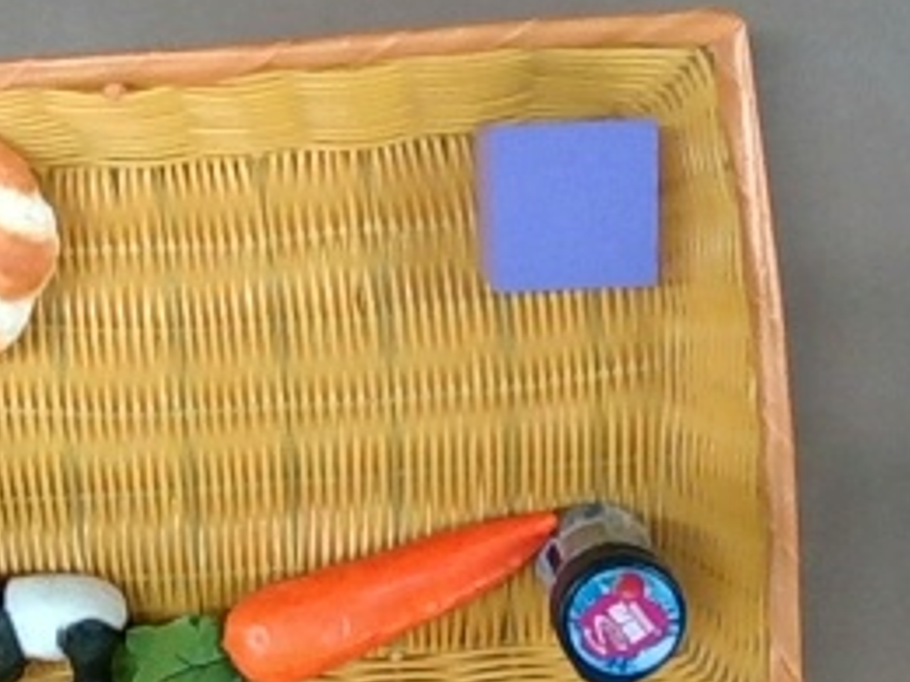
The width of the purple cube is 6 cm.
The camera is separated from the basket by 56 cm.
